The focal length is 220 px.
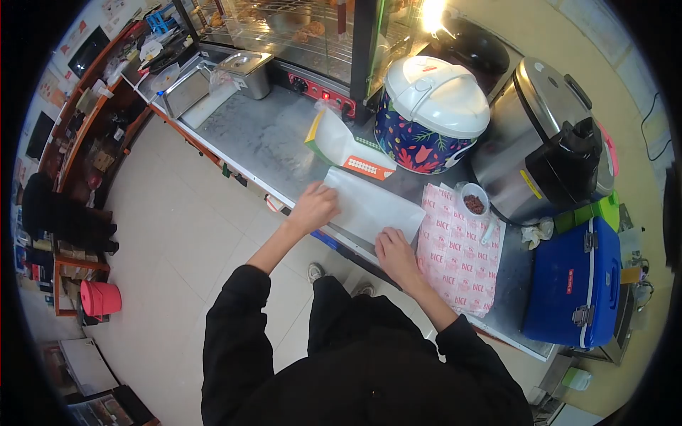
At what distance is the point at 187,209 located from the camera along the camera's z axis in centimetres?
156.2

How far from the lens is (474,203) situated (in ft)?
1.614

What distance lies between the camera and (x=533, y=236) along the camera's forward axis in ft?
1.599

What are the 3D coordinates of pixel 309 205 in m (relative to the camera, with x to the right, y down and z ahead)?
(-0.073, -0.020, 0.414)

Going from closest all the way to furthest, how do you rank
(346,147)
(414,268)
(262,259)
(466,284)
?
(262,259) < (414,268) < (466,284) < (346,147)

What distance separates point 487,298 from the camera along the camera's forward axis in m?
0.444

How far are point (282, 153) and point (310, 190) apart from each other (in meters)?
0.183

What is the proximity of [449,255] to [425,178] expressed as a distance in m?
0.216

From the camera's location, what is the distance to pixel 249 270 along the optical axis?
1.147ft

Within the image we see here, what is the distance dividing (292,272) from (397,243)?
0.966 m

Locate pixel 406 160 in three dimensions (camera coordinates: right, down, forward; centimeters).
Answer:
(14.2, -13.3, 49.8)

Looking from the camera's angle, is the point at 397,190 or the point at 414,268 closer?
the point at 414,268

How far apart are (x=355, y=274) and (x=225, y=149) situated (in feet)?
3.475

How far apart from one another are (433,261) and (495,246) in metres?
0.214

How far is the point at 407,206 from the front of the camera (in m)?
0.475

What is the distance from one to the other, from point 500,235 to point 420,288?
354mm

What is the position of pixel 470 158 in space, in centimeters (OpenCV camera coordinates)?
(33.9, -15.8, 52.0)

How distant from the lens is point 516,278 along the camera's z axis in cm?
47.8

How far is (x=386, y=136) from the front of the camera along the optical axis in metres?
0.498

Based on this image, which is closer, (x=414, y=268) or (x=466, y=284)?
(x=414, y=268)

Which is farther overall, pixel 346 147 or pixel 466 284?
pixel 346 147

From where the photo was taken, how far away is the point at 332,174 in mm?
517

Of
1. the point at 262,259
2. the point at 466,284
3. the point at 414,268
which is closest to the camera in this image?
the point at 262,259
